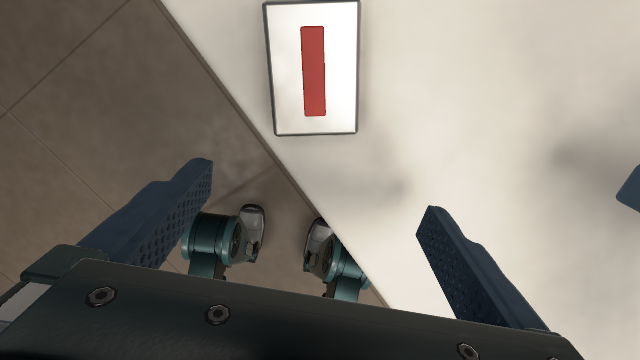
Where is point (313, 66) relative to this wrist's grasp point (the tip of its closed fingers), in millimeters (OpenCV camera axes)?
(-4, -69, 1)

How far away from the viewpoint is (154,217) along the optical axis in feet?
0.313

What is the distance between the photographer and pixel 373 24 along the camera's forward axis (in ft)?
0.520

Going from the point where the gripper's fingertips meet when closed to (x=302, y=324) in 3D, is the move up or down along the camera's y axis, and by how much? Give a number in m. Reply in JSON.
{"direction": "down", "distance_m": 0.018}

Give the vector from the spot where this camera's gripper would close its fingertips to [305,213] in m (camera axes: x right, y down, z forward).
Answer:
(-0.052, 0.110, 0.902)

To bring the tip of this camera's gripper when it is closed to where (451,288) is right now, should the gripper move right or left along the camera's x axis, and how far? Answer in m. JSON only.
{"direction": "right", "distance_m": 0.053}

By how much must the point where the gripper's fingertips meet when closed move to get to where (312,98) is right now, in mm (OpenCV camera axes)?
(-4, -55, 7)

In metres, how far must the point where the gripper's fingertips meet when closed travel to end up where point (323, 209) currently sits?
0.053

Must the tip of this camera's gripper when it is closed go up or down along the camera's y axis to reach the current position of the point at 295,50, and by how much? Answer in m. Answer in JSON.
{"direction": "up", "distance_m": 0.078}

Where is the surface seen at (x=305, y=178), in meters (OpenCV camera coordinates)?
(-0.010, -0.001, 0.195)

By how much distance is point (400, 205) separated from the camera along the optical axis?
7.97 inches

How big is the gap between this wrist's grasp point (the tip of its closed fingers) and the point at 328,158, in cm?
4.4

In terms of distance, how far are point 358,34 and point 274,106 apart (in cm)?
5.8

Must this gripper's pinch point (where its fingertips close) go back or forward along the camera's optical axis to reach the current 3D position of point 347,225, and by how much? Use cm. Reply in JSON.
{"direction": "forward", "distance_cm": 5.7}

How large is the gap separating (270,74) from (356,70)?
0.151ft

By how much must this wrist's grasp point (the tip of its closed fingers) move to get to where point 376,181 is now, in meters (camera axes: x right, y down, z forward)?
(0.037, -0.009, 0.043)

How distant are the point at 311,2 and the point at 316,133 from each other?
6.6cm

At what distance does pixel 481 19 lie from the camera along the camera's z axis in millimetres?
157

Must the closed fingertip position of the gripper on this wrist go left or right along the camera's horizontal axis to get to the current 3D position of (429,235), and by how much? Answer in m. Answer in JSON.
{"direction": "right", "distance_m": 0.054}

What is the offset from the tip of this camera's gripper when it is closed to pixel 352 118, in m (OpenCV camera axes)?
(0.018, -0.045, 0.015)
